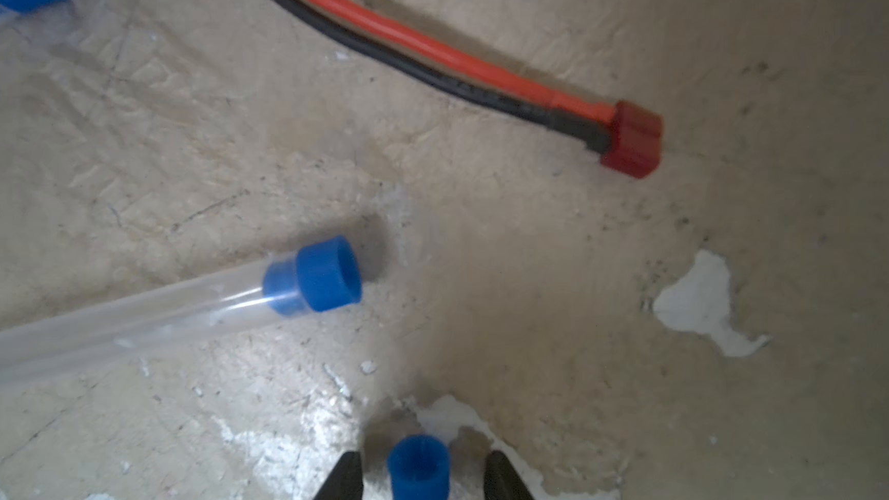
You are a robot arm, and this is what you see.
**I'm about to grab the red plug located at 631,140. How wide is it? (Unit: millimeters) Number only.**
11

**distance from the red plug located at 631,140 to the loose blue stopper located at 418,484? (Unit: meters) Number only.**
0.088

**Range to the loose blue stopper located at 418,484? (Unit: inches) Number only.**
3.3

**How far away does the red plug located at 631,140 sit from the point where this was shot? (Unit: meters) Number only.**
0.074

